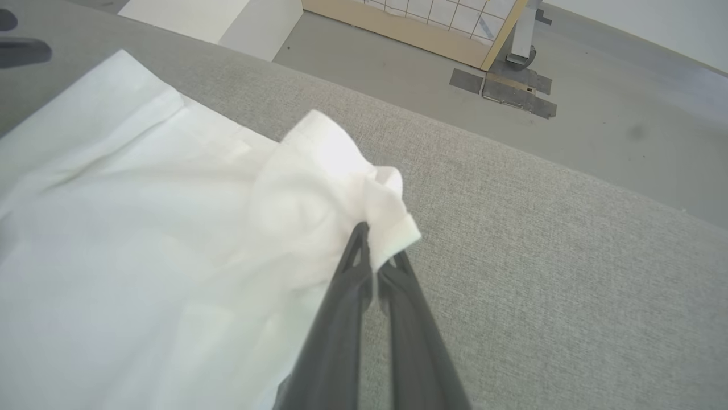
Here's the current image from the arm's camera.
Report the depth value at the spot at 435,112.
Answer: 23.0 in
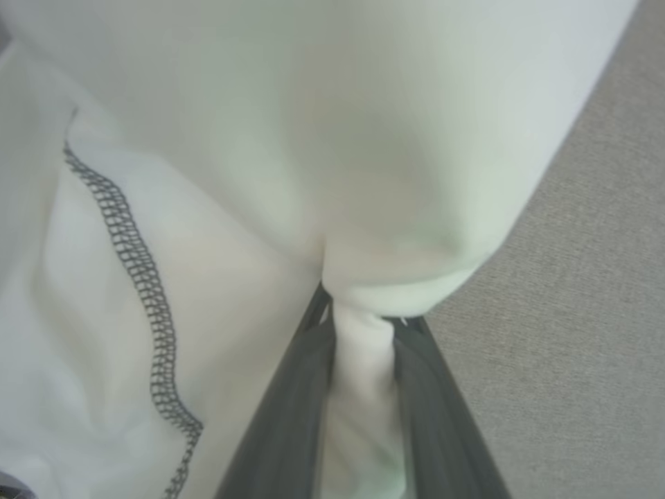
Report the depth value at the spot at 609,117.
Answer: 5.9 in
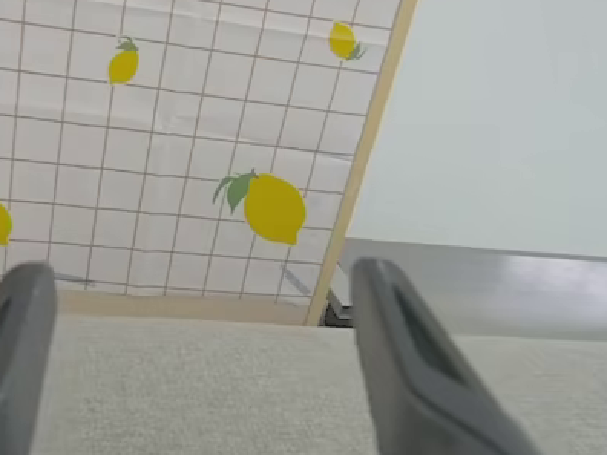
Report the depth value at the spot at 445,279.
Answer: 46.9 in
